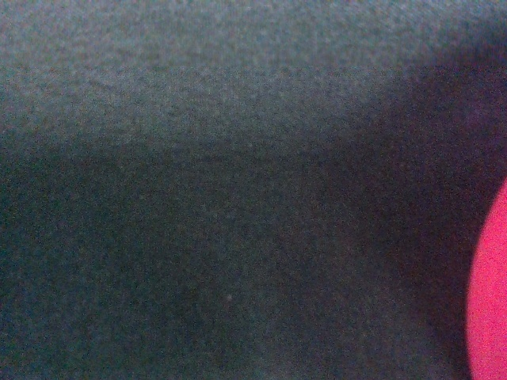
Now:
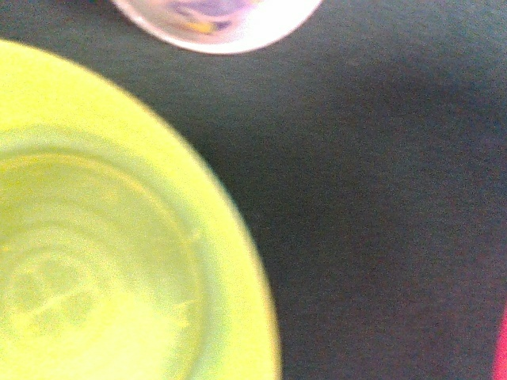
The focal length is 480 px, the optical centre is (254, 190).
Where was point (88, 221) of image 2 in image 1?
out of view
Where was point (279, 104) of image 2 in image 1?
out of view
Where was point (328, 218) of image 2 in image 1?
[55, 201]
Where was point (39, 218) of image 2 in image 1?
out of view
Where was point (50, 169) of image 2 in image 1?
out of view
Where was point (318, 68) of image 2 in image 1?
out of view
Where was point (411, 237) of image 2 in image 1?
[180, 209]
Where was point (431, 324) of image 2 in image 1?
[227, 331]
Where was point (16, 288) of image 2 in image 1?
out of view
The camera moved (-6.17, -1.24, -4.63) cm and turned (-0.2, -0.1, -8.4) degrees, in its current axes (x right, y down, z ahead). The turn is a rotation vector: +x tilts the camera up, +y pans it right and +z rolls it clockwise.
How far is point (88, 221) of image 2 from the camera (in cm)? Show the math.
Match in image 1: out of view, so can't triangulate
Depth by eye ~ 13.5 cm
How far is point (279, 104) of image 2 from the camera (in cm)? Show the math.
Match in image 1: out of view, so can't triangulate
Depth by eye ~ 14.3 cm
